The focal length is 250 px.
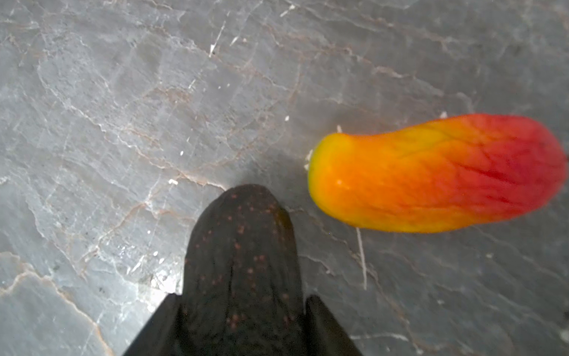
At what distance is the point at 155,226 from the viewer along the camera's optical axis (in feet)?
0.401

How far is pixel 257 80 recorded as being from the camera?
12.5 cm

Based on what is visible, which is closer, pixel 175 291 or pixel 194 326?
pixel 194 326

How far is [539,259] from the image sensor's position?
122 millimetres

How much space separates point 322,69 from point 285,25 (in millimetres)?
29

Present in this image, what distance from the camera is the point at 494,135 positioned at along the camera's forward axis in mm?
90

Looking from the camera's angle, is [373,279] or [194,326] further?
[373,279]

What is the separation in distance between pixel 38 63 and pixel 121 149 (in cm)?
7.6

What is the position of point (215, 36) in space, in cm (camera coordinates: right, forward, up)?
(-3.7, 12.6, 7.1)

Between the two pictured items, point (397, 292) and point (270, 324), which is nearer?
point (270, 324)

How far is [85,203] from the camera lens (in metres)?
0.123

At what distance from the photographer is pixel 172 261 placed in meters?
0.122

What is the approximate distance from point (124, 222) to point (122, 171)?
25 mm

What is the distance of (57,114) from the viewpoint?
0.125 meters

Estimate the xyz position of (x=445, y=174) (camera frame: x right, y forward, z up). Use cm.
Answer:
(5.0, 8.8, 0.1)

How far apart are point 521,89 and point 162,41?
17.4 centimetres

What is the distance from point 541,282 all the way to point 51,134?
0.245m

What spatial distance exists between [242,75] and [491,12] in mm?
119

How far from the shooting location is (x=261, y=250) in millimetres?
85

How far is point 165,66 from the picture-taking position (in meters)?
0.125

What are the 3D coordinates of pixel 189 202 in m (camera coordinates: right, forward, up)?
(-0.049, 0.123, -0.012)
